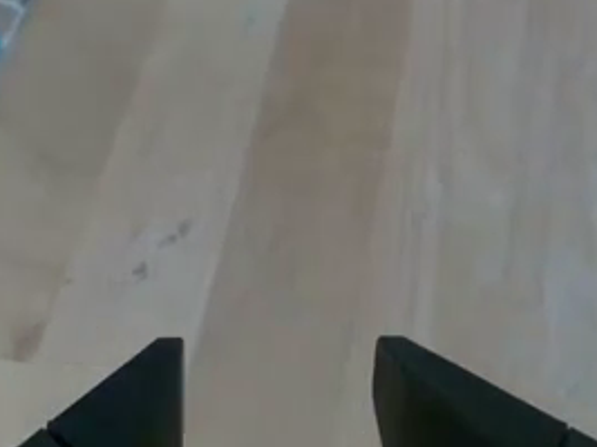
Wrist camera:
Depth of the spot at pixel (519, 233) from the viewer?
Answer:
25.4 centimetres
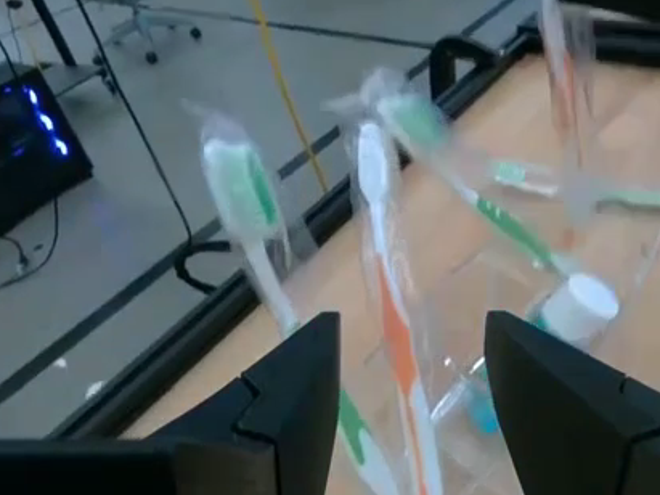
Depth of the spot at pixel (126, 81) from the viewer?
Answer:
299.9 centimetres
